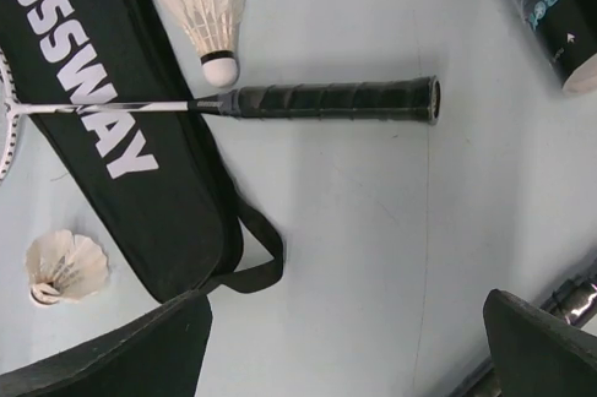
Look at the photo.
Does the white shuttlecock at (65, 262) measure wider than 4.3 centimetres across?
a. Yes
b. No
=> a
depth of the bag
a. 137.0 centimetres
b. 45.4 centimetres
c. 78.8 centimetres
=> b
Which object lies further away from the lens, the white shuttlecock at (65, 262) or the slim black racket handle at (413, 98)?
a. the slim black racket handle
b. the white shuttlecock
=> b
